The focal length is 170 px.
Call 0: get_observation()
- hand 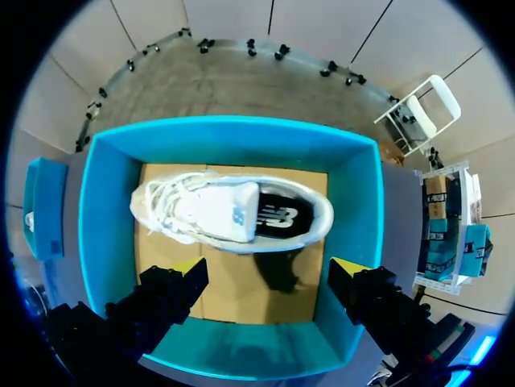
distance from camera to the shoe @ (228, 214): 7 inches
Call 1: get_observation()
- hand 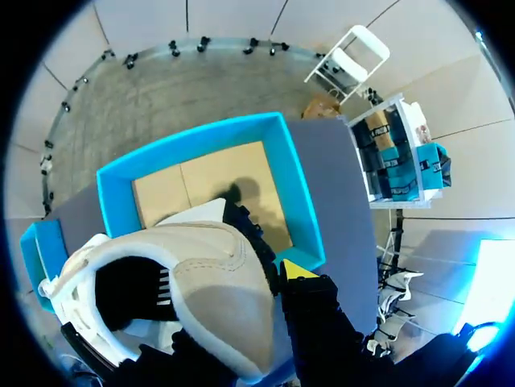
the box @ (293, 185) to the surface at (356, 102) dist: 78 inches
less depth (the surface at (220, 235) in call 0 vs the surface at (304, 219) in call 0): the surface at (220, 235) in call 0
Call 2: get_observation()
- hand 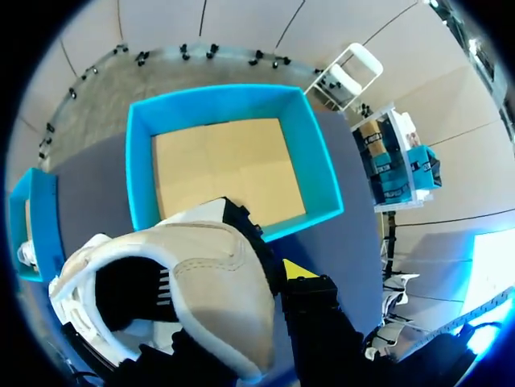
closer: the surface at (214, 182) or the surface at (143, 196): the surface at (143, 196)
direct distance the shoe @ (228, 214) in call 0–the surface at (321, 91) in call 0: 59 inches
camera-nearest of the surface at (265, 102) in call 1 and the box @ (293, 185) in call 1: the box @ (293, 185) in call 1
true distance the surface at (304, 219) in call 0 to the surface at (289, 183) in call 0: 3 inches
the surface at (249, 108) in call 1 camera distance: 47 inches
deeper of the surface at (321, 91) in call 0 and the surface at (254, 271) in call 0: the surface at (321, 91) in call 0
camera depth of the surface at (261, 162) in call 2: 17 inches
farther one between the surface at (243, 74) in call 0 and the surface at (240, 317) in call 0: the surface at (243, 74) in call 0
